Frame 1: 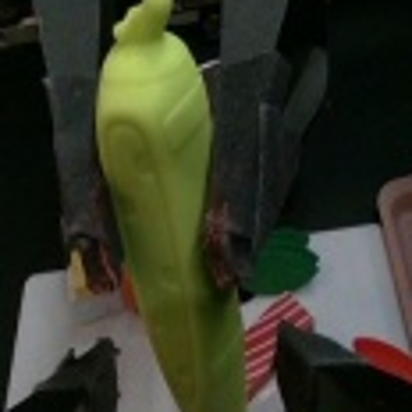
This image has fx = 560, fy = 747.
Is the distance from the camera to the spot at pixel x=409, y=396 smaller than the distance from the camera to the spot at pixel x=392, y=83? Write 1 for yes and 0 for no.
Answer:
1
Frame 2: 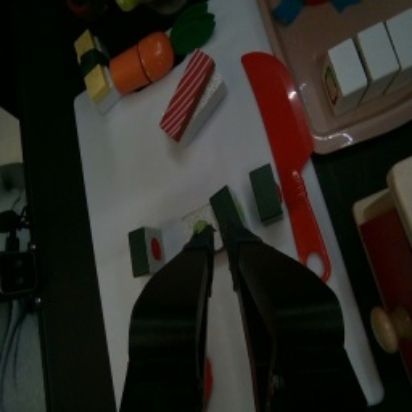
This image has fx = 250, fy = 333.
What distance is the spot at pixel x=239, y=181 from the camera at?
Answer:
10.7 inches
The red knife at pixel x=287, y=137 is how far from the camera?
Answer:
10.0 inches
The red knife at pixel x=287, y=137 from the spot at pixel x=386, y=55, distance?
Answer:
3.6 inches
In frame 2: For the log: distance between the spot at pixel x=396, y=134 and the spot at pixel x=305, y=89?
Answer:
3.5 inches
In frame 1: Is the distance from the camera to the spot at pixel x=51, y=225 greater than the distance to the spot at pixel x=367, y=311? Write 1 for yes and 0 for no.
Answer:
1
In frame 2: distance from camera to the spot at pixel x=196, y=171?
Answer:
11.4 inches
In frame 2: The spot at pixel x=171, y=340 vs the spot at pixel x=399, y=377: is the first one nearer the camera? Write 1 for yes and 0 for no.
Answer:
1
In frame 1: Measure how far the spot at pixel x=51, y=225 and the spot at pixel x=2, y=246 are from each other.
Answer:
1.7 inches
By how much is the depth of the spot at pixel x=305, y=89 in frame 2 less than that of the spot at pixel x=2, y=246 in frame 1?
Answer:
8.1 inches
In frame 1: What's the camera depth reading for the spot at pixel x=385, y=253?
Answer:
15.8 inches
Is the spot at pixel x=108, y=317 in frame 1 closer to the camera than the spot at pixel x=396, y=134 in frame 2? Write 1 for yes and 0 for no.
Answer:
0
